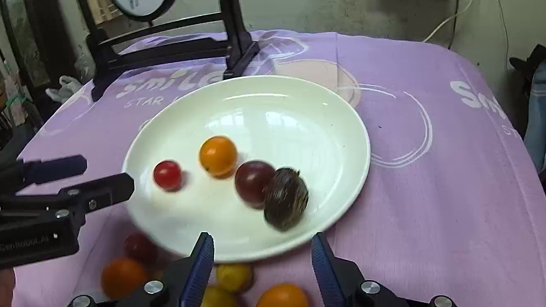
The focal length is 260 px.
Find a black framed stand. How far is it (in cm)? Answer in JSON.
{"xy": [237, 48], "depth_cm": 39.2}
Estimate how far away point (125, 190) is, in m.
0.148
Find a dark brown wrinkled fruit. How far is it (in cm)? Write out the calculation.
Location: (286, 199)
Opposite edges: (272, 225), (298, 172)
Size in pixels = √((298 - 272)² + (225 - 172)²) = 59 px
Real size ≈ 4.6 cm
Depth = focal length · real size / size in pixels = 260 · 4.6 / 59 = 20.3 cm
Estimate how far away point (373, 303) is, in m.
0.067
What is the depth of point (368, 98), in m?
0.302
